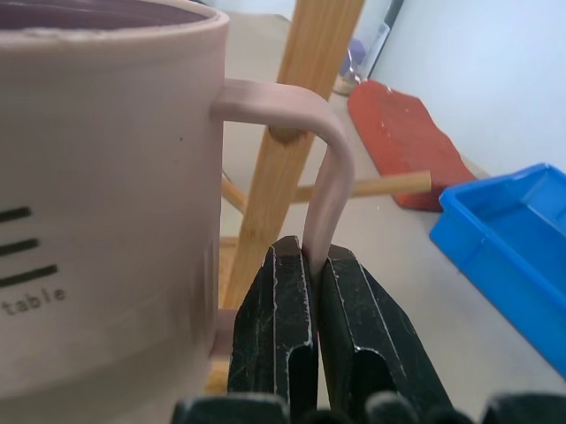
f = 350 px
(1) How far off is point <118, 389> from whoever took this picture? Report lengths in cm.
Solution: 8.3
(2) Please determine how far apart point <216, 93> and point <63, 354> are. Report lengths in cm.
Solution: 6.1
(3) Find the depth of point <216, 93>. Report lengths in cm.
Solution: 6.5
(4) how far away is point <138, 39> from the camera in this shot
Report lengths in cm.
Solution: 5.1
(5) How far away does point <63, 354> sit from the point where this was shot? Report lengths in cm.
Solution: 7.1
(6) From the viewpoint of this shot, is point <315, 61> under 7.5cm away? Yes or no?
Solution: No
